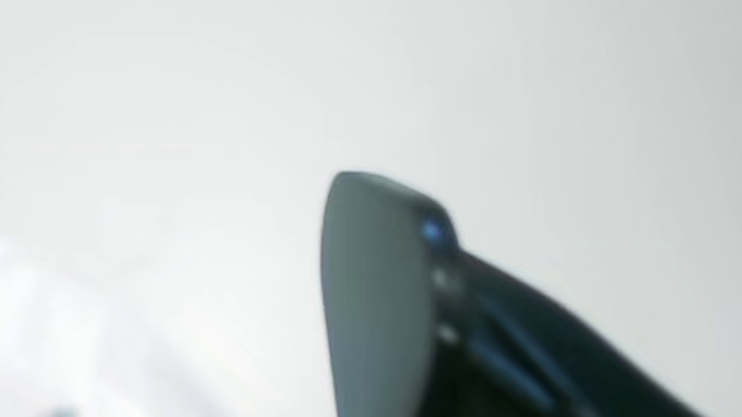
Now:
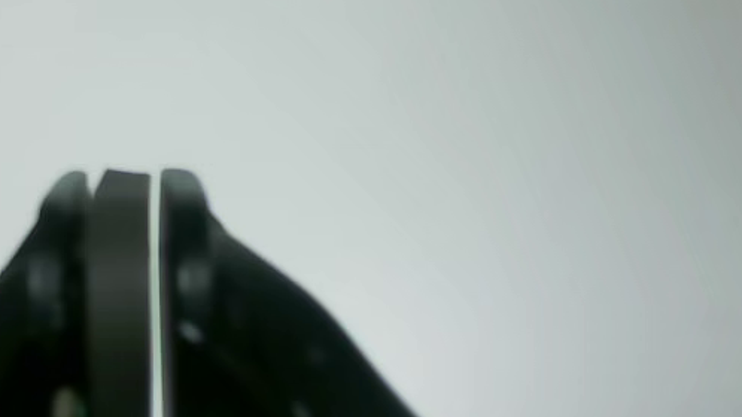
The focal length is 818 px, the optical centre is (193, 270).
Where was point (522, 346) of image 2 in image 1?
[662, 169]
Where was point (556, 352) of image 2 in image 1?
[687, 178]
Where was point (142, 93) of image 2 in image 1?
out of view
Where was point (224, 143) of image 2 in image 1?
out of view
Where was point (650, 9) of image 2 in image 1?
out of view
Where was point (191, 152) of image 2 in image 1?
out of view
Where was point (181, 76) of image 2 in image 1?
out of view
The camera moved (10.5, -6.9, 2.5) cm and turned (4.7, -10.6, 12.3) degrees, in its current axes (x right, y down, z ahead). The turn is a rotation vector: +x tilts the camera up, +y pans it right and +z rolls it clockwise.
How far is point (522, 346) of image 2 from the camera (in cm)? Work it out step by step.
In image 1: (662, 169)
Lens distortion: small
With the camera's turn undone = (662, 169) rotated by (-4.7, 10.6, -12.3) degrees = (850, 101)
Disparity in x = 850 - 522 = 328 px
Pixels from centre = 850 - 193 = 657 px
Depth = (focal length * move right - pixels from centre * move ahead) / disparity = (818 * 10.5 - 657 * 2.5) / 328 = (8589 - 1642.5) / 328 = 6946.5 / 328 = 21.2 cm
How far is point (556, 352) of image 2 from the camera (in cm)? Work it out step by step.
In image 1: (687, 178)
Lens distortion: small
With the camera's turn undone = (687, 178) rotated by (-4.7, 10.6, -12.3) degrees = (883, 103)
Disparity in x = 883 - 556 = 327 px
Pixels from centre = 883 - 193 = 690 px
Depth = (focal length * move right - pixels from centre * move ahead) / disparity = (818 * 10.5 - 690 * 2.5) / 327 = (8589 - 1725) / 327 = 6864 / 327 = 21.0 cm
